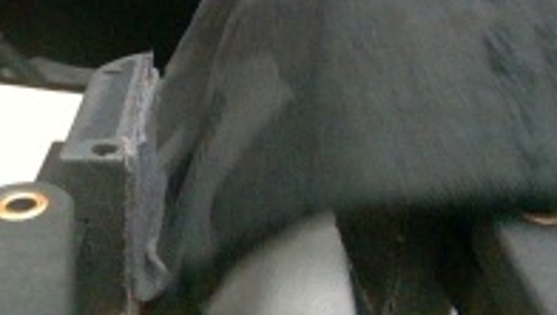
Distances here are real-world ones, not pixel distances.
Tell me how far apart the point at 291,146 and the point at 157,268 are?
0.089 feet

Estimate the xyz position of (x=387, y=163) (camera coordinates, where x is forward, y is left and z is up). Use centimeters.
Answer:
(8.0, -1.3, -0.1)

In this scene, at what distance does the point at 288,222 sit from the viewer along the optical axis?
0.265 feet

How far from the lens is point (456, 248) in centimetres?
8.5

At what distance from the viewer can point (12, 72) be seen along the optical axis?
1.29m

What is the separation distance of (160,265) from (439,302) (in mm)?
39

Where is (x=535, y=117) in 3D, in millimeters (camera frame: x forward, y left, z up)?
(83, -32, 5)

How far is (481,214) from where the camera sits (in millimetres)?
80

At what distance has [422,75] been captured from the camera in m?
0.08

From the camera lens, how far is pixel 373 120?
8.1cm

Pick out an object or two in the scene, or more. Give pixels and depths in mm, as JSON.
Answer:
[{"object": "bag", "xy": [393, 46], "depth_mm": 84}]

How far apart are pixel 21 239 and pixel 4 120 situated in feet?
1.76

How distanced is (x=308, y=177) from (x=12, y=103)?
56.6cm

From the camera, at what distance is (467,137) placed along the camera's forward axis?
0.08m

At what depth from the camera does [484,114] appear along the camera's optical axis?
0.08m
